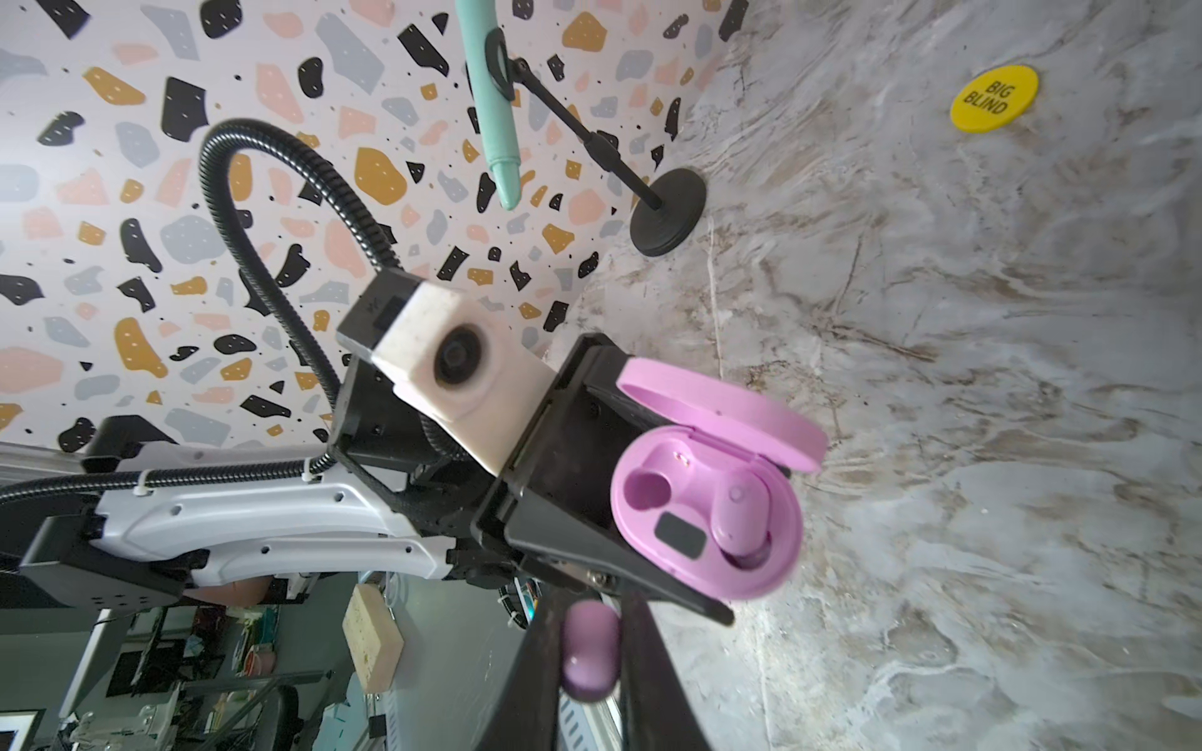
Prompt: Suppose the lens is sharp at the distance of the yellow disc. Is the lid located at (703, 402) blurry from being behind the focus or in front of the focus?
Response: In front of the focus.

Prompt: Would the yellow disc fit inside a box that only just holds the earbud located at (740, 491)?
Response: No.

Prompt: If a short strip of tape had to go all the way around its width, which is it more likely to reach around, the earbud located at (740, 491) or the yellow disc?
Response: The earbud.

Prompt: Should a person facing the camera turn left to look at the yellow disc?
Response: Yes.

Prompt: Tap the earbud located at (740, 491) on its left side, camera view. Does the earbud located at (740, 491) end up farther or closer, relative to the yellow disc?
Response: Closer.

